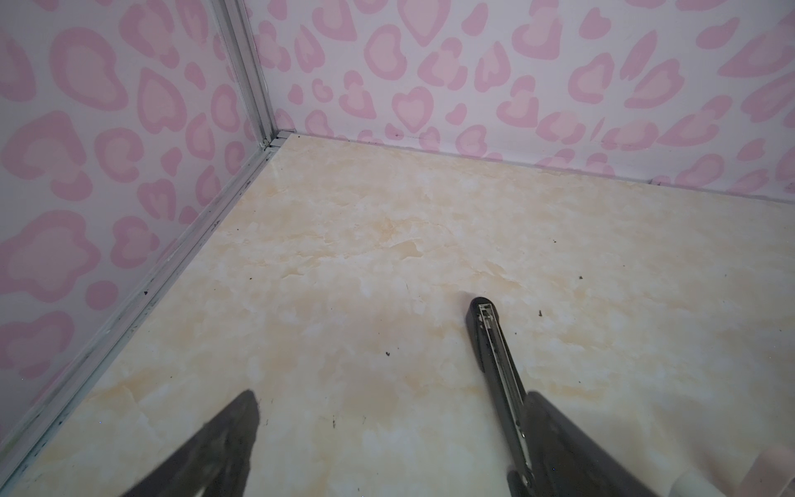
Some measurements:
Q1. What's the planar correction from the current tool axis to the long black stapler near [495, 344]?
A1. right by 10.6 centimeters; down by 10.8 centimeters

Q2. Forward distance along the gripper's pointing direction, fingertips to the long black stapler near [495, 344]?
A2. approx. 13.5 centimeters

